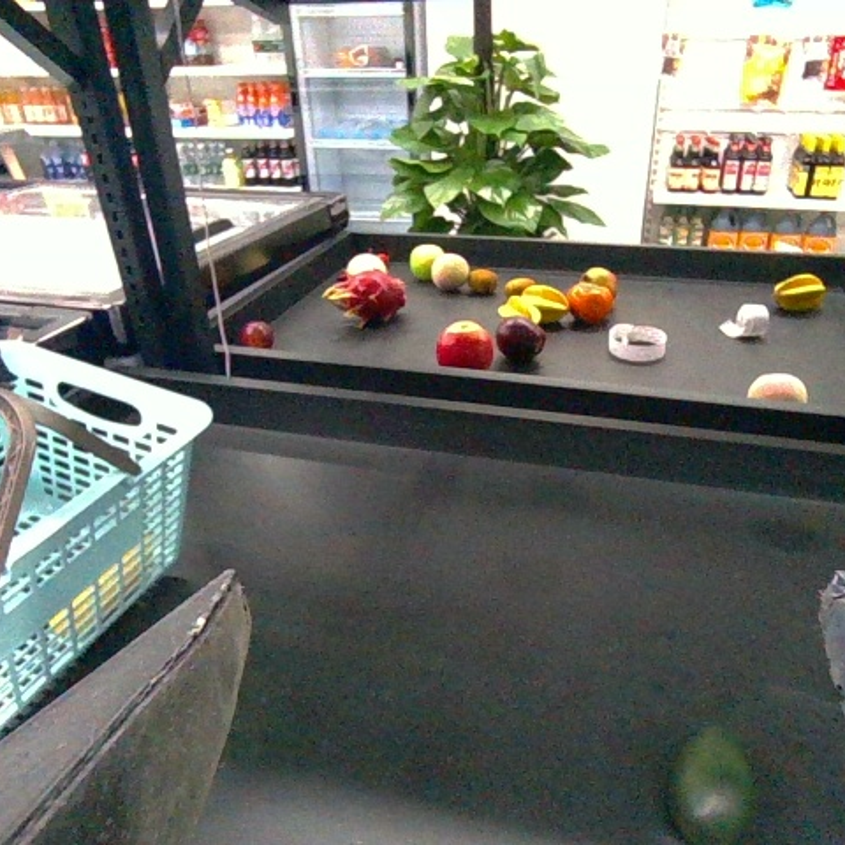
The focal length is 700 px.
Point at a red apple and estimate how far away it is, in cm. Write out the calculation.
Location: (463, 344)
Edge pixels: (437, 345), (493, 345)
Size in the image = 493 - 437 = 56 px
True size ≈ 9.2 cm
Distance from the camera = focal length · true size / size in the image = 700 · 9.2 / 56 = 115.0 cm
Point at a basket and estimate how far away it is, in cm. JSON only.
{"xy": [99, 529], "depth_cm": 56.7}
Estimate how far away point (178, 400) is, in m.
0.641
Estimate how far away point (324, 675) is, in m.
0.638
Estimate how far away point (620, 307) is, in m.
1.421
